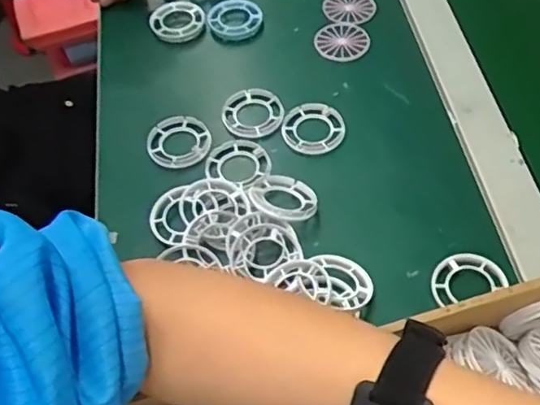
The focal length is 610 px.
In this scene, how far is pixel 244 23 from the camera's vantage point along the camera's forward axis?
0.61m

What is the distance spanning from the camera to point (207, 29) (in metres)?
0.61

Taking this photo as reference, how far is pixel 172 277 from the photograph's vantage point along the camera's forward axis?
31.1 centimetres

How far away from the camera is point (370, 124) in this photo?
52.9 centimetres

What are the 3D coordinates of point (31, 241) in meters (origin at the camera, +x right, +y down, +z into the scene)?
(-0.092, 0.016, 0.243)

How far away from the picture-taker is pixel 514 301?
1.101 feet

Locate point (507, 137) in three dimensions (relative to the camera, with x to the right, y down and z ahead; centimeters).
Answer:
(19.8, -5.4, 50.2)

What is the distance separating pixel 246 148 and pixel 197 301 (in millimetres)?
232

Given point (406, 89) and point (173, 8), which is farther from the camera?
point (173, 8)

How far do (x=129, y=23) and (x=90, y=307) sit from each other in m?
0.41

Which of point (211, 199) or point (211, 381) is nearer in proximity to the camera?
point (211, 381)

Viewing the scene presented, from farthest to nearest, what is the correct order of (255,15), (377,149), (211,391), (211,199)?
(255,15) → (377,149) → (211,199) → (211,391)

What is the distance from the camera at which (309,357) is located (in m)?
0.27

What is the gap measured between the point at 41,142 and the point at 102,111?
23.7 cm

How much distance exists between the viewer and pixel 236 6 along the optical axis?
60.9 cm

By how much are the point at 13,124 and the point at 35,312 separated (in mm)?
595

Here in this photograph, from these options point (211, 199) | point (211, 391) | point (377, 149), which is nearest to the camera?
point (211, 391)

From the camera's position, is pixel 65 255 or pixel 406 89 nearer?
pixel 65 255

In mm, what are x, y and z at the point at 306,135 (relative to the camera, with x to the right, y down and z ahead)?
(31, -57, 521)

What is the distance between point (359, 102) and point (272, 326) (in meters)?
0.31

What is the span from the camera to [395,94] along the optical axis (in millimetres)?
540

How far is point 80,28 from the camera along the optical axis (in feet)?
3.11

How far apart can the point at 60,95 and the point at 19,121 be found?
0.06m
